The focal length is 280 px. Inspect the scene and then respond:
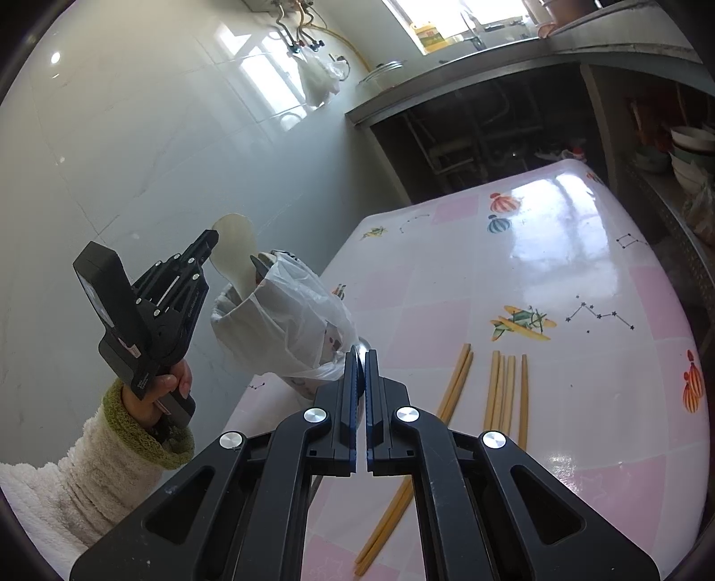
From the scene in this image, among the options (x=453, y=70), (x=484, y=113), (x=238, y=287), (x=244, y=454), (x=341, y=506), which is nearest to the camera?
(x=244, y=454)

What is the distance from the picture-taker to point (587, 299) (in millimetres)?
213

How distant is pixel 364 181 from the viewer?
3.690 feet

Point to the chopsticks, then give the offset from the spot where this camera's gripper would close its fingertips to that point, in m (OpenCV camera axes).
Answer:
(505, 389), offset (0.122, 0.046, 0.080)

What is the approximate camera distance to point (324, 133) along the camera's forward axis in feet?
3.118

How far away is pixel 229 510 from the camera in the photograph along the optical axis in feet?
0.144

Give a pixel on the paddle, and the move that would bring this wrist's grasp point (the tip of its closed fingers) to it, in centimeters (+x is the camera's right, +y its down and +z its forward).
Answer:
[235,250], offset (-14.3, -8.5, 14.4)

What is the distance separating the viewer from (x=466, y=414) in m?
0.215

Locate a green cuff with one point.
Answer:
[134, 429]

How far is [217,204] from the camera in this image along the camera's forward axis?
63.5cm

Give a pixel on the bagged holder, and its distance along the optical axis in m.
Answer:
[286, 322], 0.240 m

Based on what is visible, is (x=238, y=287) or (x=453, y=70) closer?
(x=238, y=287)

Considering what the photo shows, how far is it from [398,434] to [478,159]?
63.81 inches

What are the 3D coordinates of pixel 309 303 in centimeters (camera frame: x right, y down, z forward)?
(-5.4, 0.9, 25.9)

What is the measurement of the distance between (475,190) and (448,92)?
0.717 m

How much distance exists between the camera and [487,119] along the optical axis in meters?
1.064

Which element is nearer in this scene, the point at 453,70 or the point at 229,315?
the point at 229,315

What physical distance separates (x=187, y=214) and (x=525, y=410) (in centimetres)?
76.0

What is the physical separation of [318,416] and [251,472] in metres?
0.028

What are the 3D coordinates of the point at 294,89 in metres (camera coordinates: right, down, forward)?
(-0.279, -0.810, 0.834)

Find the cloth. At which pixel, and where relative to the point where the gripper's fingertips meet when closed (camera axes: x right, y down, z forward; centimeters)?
(559, 250), offset (24.2, -9.2, 15.0)

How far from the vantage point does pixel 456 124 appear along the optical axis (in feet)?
4.190
